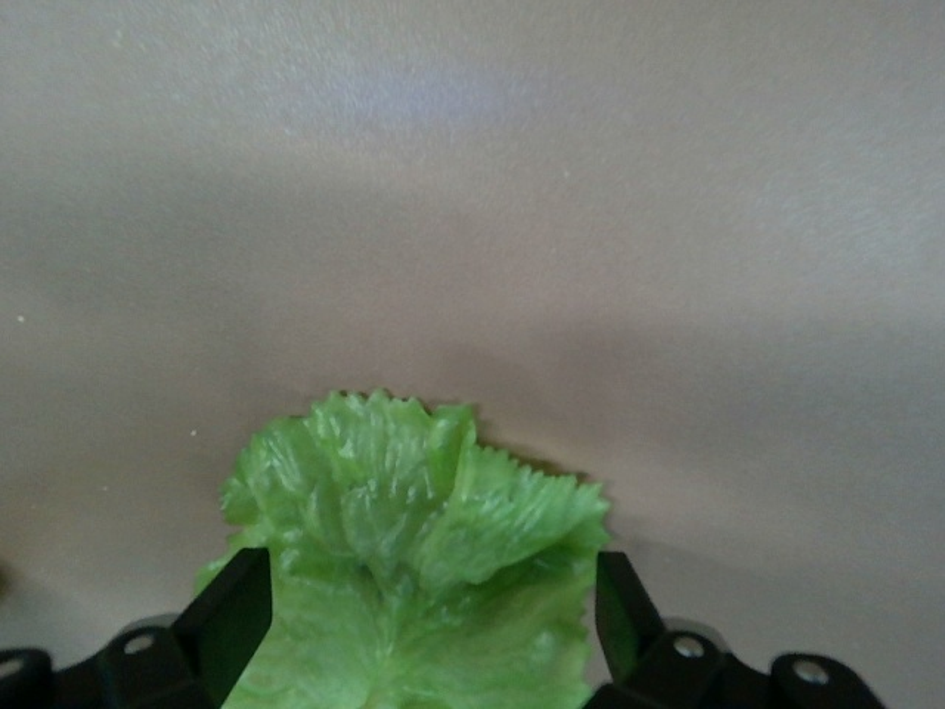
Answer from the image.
<question>Compute the displacement from the fingertips to the lettuce in the end-effector frame. Report lengths in centimeters. Just the number. Positive means right and down and forward.</question>
<answer>[-0.1, -0.4, -0.6]</answer>
